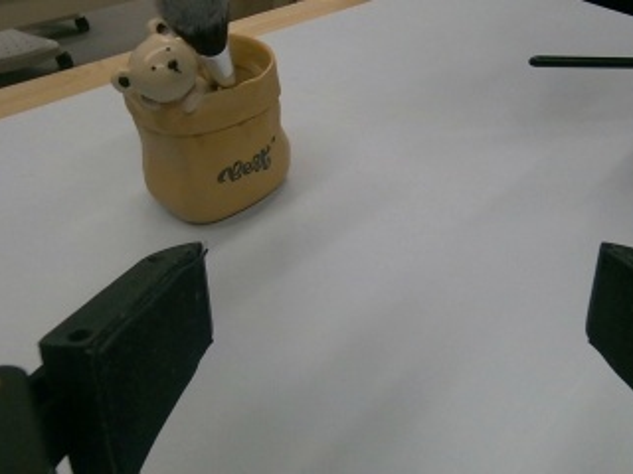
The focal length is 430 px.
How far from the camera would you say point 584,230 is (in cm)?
24.0

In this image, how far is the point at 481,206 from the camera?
0.842ft

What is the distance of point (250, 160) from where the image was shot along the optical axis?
235 millimetres

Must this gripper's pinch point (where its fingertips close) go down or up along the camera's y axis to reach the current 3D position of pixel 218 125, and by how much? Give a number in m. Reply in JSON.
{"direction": "up", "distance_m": 0.062}

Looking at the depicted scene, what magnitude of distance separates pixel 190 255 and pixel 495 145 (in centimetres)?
26.9

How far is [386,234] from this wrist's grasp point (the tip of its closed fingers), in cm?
13.4

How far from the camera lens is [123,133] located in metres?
0.321

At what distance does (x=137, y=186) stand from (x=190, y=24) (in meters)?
0.153

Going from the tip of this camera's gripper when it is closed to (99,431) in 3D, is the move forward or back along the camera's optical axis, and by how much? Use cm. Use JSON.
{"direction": "back", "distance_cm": 4.8}

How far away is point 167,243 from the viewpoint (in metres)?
0.246

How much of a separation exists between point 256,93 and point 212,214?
71 millimetres

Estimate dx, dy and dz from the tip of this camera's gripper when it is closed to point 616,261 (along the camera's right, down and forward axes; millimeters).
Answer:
(39, -3, -34)

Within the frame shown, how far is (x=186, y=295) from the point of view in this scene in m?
0.085

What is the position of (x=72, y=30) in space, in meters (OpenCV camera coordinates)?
(-1.026, -0.874, 1.901)

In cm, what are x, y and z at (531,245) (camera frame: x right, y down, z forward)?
(12.2, 0.5, 23.3)

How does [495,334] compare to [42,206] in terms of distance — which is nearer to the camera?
[495,334]

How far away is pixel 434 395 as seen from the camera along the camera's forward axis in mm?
180

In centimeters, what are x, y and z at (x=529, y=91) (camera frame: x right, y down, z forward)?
(18.0, -12.3, 34.7)

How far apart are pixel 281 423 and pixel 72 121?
0.280 m

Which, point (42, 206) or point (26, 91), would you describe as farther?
point (26, 91)

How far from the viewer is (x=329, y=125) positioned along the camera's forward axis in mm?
321

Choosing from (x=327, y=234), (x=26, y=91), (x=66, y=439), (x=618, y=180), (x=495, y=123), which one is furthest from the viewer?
(x=26, y=91)

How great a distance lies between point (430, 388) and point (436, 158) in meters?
0.164

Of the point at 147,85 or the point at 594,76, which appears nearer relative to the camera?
the point at 147,85

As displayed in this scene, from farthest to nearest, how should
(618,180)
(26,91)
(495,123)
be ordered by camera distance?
(26,91), (495,123), (618,180)

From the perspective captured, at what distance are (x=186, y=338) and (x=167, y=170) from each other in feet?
0.530

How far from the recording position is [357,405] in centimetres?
17.9
